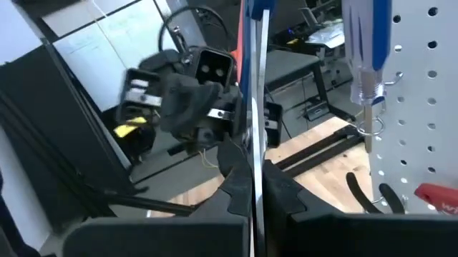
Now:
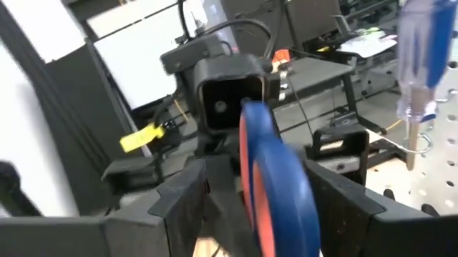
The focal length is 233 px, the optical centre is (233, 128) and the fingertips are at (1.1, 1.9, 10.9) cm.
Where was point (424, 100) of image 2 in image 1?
[373, 83]
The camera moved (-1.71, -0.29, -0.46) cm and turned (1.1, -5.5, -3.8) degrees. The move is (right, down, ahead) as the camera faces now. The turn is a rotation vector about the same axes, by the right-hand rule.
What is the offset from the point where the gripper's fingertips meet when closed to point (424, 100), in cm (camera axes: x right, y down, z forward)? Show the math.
Same point in image 1: (373, 83)
Lens distortion: small, but the parallax is too slight for a reliable depth
Depth by eye ≈ 17.6 cm
Right of the camera ≈ 14.7 cm
Down from the camera ≈ -2.2 cm
From the fingertips = (right, down, depth) − fingertips = (14.7, -2.2, 17.6) − (1.1, 1.9, 10.9) = (13.6, -4.1, 6.7) cm
Would closing now pinch that exact spot? no
